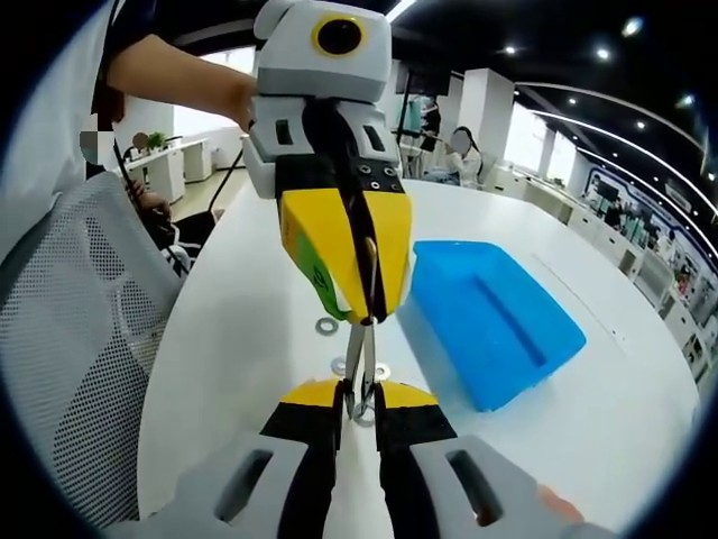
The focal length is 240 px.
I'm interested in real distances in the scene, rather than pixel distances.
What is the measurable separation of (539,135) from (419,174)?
420.0cm

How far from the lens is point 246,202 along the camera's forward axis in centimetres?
41.3

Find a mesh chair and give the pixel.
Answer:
(90, 336)

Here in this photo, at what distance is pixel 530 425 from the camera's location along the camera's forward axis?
125mm

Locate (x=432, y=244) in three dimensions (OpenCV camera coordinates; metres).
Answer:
(0.072, -0.031, 0.229)

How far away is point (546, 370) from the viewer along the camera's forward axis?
113 mm

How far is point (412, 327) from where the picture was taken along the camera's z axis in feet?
0.681

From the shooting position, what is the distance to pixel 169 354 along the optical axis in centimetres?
14.2

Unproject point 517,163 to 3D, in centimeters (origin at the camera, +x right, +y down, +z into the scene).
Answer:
(330.5, -234.4, 378.5)

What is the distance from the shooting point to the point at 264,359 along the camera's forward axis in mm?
161

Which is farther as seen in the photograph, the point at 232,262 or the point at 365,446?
the point at 232,262

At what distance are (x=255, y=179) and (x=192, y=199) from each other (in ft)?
10.962

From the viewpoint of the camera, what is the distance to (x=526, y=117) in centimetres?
323.9

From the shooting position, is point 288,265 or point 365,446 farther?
point 288,265

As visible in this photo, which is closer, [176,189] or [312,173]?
[312,173]

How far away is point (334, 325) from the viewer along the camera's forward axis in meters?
0.200

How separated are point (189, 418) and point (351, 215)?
0.544 ft

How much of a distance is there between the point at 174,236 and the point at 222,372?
723mm
